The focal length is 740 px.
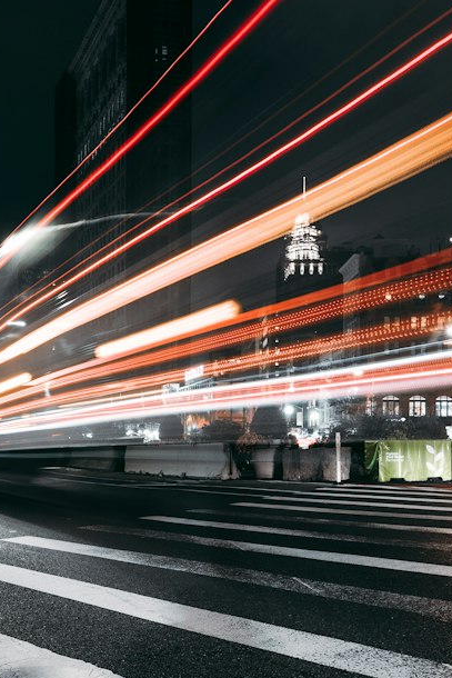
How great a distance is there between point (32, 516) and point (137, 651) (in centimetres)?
788

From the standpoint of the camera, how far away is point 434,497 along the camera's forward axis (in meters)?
16.2

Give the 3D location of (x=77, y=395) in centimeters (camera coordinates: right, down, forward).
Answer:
(-734, 286, 3530)

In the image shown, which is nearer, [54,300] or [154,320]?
[54,300]

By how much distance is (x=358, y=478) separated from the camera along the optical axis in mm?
23441

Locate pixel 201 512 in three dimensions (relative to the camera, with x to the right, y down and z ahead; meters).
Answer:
(-0.45, 3.00, 12.31)

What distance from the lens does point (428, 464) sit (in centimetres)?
2309

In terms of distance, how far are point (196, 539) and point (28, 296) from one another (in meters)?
34.7

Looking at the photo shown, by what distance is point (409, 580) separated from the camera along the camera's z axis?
661 centimetres

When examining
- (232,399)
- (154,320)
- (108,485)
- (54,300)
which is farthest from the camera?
(154,320)

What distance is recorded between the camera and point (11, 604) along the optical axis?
218 inches

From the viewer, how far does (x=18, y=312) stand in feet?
111

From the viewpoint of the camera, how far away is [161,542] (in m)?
8.73

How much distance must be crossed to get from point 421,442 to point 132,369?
20.5 m

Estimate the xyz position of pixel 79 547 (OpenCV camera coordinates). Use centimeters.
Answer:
(-173, 247, 834)

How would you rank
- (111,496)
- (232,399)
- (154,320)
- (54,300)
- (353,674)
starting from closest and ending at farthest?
(353,674)
(111,496)
(54,300)
(232,399)
(154,320)

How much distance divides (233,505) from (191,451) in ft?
36.7

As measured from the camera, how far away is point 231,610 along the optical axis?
5346mm

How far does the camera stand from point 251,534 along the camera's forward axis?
954 centimetres

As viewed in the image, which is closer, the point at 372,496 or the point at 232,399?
the point at 372,496

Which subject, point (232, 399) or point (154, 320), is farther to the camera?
point (154, 320)

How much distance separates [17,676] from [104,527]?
642 centimetres

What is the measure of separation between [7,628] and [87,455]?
25.3m
